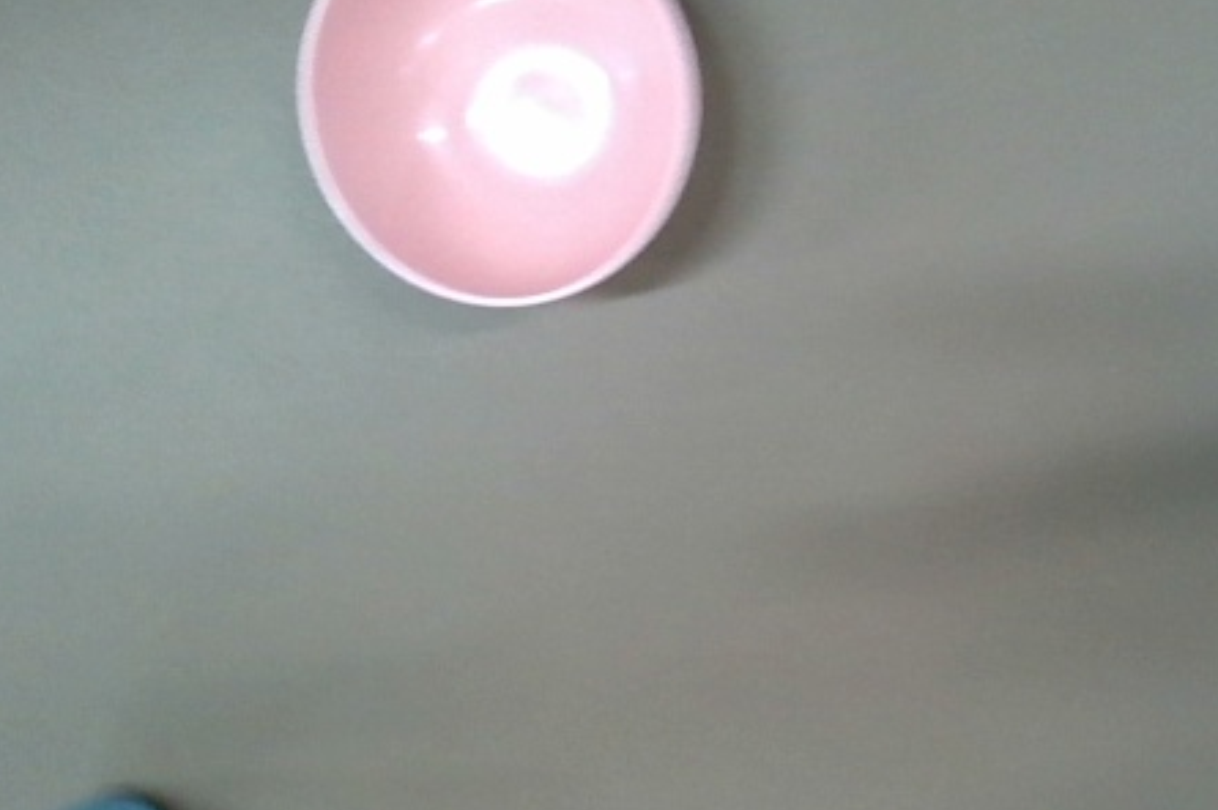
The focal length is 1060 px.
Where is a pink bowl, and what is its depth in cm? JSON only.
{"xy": [499, 61], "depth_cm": 39.0}
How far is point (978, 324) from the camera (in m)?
0.42
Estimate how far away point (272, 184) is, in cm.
42.4
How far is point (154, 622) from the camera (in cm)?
47.9
